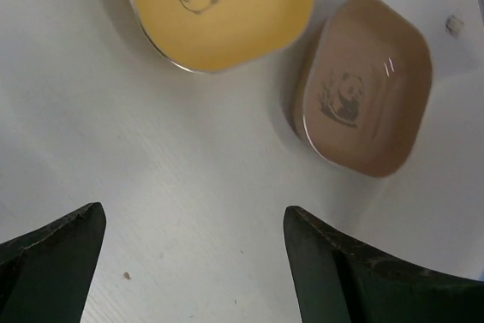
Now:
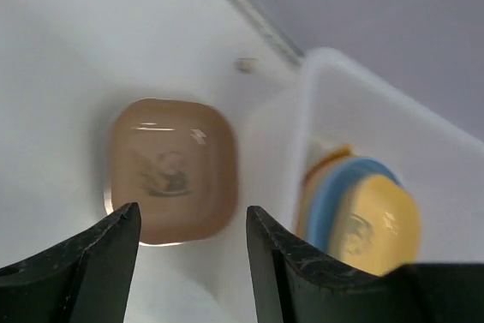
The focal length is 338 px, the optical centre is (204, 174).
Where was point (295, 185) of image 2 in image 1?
out of view
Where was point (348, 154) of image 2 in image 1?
out of view
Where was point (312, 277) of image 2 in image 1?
on the gripper
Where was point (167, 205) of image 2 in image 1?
[338, 129]
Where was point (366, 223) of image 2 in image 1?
out of view
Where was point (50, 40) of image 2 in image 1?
out of view
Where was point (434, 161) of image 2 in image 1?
out of view
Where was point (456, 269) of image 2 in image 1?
on the gripper
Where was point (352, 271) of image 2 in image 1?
on the gripper
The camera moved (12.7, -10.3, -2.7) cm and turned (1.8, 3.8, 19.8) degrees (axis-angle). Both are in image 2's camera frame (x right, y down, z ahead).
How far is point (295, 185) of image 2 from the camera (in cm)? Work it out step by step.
Same point in image 1: out of view, so can't triangulate
Estimated depth ≈ 29.0 cm
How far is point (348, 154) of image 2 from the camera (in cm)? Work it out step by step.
Same point in image 1: out of view, so can't triangulate
Estimated depth ≈ 44.8 cm
